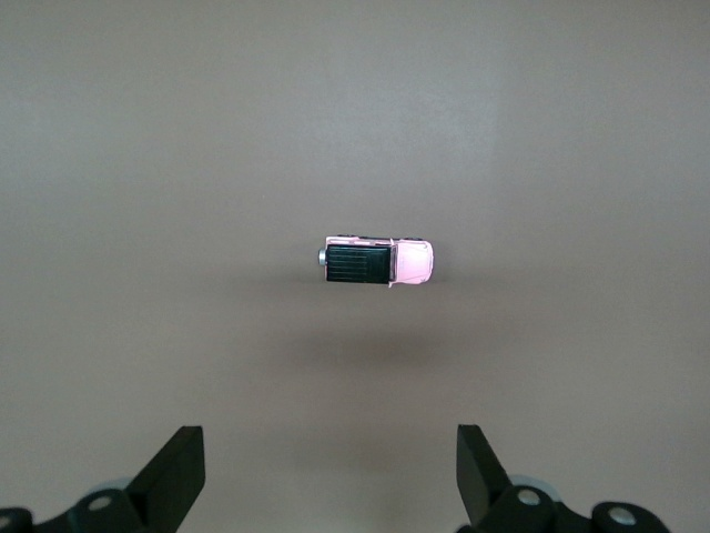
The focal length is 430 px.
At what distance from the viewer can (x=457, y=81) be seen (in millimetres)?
483

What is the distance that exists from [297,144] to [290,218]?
8.7 centimetres

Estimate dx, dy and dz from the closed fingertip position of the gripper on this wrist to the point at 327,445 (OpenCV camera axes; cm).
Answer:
(-3.1, 17.1, 41.0)

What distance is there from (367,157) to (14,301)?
1.635 ft

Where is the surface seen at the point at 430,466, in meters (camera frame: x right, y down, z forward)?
(0.097, 0.261, 0.572)

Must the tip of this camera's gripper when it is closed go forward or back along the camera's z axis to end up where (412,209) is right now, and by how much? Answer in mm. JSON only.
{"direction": "forward", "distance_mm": 348}

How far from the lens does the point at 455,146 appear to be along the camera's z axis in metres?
0.496

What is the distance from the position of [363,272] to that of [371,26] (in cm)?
27.6

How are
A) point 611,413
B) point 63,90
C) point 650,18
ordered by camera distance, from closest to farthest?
1. point 650,18
2. point 63,90
3. point 611,413

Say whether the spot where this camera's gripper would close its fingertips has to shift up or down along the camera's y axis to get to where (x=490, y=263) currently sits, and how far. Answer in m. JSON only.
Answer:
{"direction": "up", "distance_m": 0.071}

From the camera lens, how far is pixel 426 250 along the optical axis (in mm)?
491

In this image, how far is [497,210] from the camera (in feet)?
1.663

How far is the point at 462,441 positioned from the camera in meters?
0.158

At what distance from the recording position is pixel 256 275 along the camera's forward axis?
53.7 centimetres

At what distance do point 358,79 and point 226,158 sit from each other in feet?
0.592

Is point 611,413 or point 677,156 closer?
point 677,156

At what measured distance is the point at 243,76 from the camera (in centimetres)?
49.5

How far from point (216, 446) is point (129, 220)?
1.052ft

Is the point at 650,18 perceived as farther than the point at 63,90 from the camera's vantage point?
No

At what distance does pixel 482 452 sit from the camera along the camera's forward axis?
125 millimetres

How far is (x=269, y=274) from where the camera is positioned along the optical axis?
0.536 m

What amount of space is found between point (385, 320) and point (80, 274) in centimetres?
39.7

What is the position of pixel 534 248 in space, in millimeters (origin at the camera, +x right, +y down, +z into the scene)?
(210, -28, 512)

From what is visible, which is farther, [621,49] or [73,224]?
[73,224]

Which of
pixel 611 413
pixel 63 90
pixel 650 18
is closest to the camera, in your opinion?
pixel 650 18

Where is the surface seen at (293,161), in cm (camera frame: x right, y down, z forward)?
(-7.7, -13.0, 51.0)

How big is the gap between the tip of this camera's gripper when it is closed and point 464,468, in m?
0.050
